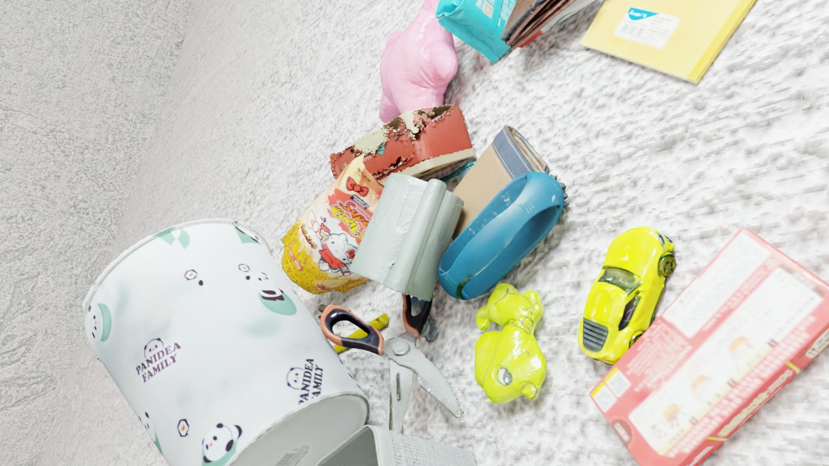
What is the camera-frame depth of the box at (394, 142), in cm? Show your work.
Edge pixels: (330, 162), (469, 137)
Real span across the line of sight ~ 16.1 cm
Span in pixels = sqrt((469 - 330)**2 + (162 - 137)**2) = 141 px
Focal length ~ 590 px
Distance = focal length * real span / span in pixels = 590 * 16.1 / 141 = 67.4 cm
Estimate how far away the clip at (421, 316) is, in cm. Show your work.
Edge pixels: (416, 297), (416, 338)
Real span across the line of sight ~ 4.3 cm
Span in pixels = 338 - 297 = 41 px
Distance = focal length * real span / span in pixels = 590 * 4.3 / 41 = 61.9 cm
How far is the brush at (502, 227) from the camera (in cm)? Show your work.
Edge pixels: (444, 290), (555, 179)
Real span across the line of sight ~ 13.6 cm
Span in pixels = sqrt((555 - 444)**2 + (290 - 179)**2) = 157 px
Distance = focal length * real span / span in pixels = 590 * 13.6 / 157 = 51.1 cm
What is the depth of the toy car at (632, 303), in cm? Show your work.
Edge pixels: (653, 229), (597, 360)
Real span across the line of sight ~ 10.3 cm
Span in pixels = sqrt((653 - 597)**2 + (360 - 229)**2) = 142 px
Distance = focal length * real span / span in pixels = 590 * 10.3 / 142 = 42.8 cm
